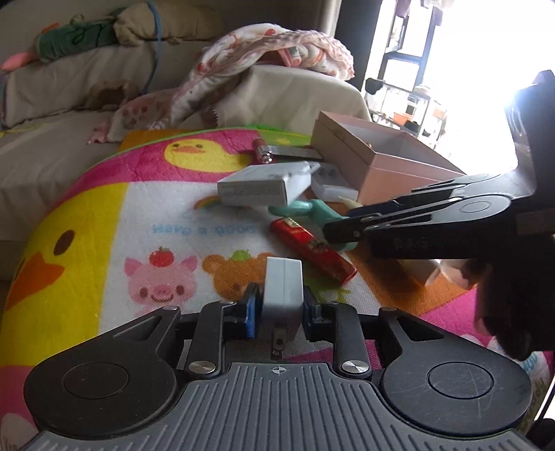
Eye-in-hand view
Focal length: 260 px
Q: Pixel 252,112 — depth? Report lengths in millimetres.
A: 476 mm.
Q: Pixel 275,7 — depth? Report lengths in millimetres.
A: 860 mm.
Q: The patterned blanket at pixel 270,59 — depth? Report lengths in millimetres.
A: 473 mm.
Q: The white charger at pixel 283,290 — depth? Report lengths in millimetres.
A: 126 mm.
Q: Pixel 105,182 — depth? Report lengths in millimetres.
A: 242 mm.
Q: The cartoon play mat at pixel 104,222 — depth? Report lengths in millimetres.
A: 191 mm.
